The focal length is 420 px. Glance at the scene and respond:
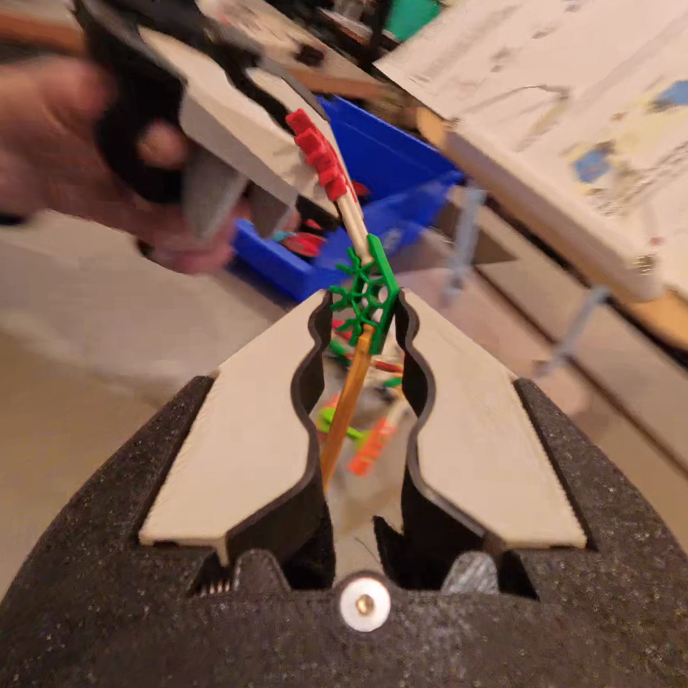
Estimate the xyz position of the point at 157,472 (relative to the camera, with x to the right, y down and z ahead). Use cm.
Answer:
(-3.2, 2.2, 7.5)

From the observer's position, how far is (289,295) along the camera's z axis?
15.97 inches

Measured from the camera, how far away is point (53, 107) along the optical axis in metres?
0.197

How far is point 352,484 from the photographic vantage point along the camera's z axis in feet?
0.940

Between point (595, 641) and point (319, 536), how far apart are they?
0.225 m

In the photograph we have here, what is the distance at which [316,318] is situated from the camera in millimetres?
116

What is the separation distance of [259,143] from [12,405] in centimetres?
23.7

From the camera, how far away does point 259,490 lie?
0.071 meters

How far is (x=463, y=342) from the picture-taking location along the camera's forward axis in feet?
0.344

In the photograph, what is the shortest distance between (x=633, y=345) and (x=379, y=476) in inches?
16.71

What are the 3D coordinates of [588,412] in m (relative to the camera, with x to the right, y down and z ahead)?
(0.245, 0.068, 0.405)

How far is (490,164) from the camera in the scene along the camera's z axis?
0.310 m

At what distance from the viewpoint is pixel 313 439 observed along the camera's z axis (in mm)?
80

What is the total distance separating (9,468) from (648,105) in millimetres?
470

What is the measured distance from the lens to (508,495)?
0.223 feet

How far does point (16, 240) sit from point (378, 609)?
1.423 feet

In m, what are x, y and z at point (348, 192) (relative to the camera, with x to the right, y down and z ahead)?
(0.002, -0.050, 0.136)
